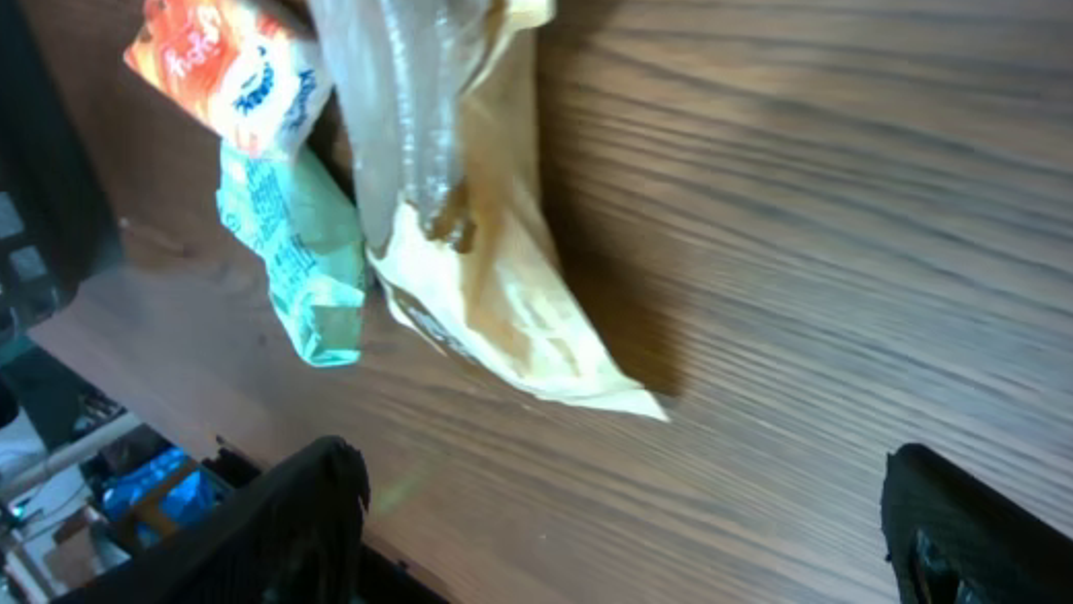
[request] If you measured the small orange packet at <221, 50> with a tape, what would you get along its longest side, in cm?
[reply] 8.0
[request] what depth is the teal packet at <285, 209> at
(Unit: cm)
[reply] 25.8
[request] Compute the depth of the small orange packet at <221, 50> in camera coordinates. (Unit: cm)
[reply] 24.4
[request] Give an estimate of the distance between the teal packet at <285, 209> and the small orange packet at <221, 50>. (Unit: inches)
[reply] 2.4
